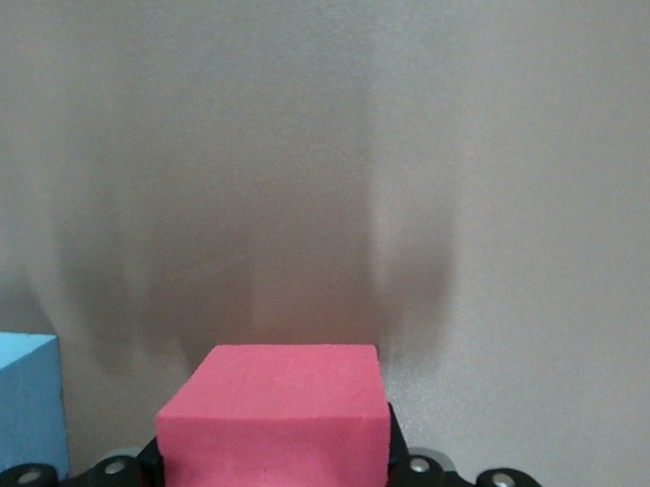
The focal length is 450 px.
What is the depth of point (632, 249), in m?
0.157
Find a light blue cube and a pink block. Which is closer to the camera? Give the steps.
Light blue cube: at (5, 412), depth ≈ 14.3 cm
Pink block: at (274, 437), depth ≈ 11.3 cm
Depths: 11.3 < 14.3
Closer to the camera: pink block
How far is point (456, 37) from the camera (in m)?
0.146
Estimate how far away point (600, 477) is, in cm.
17.3
